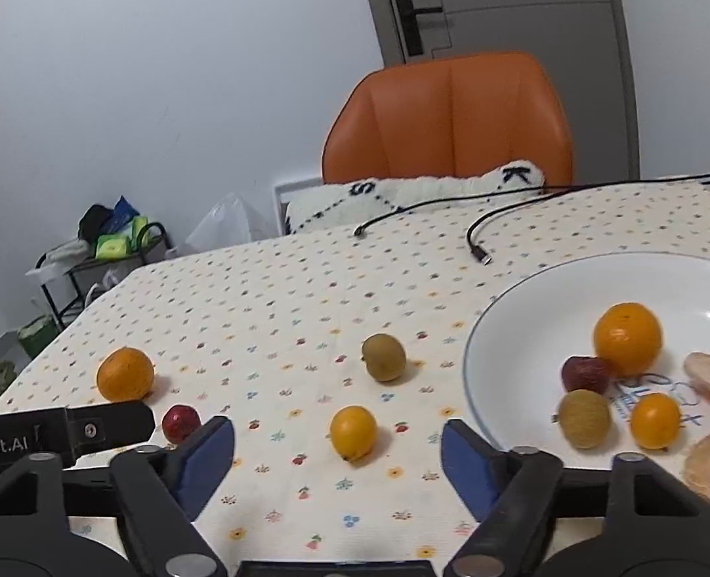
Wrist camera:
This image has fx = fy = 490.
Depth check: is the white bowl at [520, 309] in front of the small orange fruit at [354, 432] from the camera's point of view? No
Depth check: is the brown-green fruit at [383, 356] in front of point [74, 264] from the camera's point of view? Yes
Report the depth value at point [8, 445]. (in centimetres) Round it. The camera is 13 cm from point [8, 445].
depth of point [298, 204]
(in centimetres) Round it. I'd estimate 91 cm.
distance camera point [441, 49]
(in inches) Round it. Around 59 in.
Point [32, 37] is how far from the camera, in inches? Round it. 61 in from the camera.
